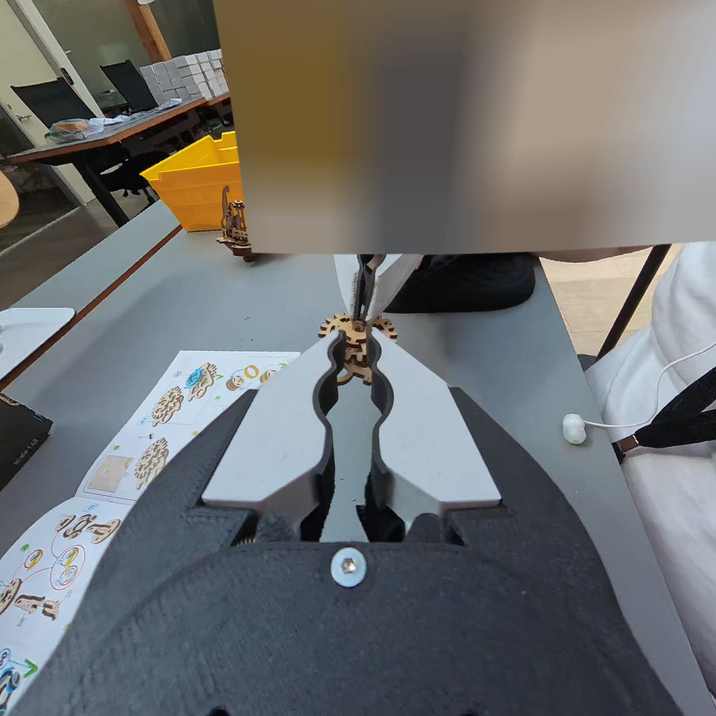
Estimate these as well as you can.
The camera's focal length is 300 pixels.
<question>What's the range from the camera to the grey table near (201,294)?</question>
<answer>Somewhere near 40.6 centimeters.</answer>
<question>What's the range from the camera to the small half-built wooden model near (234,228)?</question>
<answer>Somewhere near 40.9 centimeters.</answer>
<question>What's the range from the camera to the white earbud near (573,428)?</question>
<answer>Somewhere near 19.8 centimeters.</answer>
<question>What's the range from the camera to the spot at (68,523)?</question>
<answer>Somewhere near 20.8 centimeters.</answer>
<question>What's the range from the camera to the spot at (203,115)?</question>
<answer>Somewhere near 252.5 centimeters.</answer>
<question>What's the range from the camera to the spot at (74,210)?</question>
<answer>Somewhere near 383.0 centimeters.</answer>
